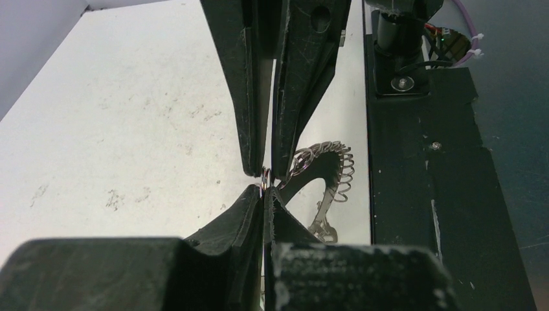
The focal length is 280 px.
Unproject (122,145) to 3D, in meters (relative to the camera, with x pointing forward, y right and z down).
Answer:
(0.454, -0.246, -0.022)

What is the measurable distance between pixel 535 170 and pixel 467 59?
0.605 ft

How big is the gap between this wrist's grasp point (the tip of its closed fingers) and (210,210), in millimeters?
229

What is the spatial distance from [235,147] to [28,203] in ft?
1.112

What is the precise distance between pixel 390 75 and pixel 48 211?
54.4 cm

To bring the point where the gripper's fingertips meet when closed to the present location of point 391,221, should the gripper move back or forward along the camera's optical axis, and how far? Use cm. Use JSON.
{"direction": "forward", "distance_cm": 15.8}

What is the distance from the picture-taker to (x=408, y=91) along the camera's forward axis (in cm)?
38.6

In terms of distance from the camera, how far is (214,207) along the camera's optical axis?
36.1cm

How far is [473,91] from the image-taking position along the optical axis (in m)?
0.371

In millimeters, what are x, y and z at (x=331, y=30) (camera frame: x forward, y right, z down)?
(120, 25, -55)

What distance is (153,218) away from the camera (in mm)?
372

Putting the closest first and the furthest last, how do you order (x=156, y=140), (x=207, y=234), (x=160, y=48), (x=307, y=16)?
1. (x=207, y=234)
2. (x=307, y=16)
3. (x=156, y=140)
4. (x=160, y=48)

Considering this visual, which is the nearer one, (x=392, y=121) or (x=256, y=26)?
(x=256, y=26)

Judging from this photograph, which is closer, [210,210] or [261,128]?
[261,128]

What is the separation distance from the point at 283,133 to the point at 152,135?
376mm

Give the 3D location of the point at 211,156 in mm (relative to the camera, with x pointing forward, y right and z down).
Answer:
(405, -89, -4)

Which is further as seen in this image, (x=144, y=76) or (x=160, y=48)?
(x=160, y=48)

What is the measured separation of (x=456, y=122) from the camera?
35.3cm

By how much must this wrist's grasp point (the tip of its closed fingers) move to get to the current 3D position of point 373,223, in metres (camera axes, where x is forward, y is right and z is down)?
(0.162, 0.118, 0.055)

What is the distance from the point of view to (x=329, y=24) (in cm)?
11.3

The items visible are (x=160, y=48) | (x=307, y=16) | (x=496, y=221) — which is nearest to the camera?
(x=307, y=16)

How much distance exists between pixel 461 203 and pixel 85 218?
48.3cm

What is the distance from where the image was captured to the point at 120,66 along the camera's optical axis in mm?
574

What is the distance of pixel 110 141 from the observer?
1.524ft

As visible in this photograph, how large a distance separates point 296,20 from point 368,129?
0.290 m

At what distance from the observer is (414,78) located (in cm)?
39.5

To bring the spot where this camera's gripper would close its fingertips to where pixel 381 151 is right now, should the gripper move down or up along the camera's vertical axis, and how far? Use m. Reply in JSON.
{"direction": "up", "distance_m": 0.026}
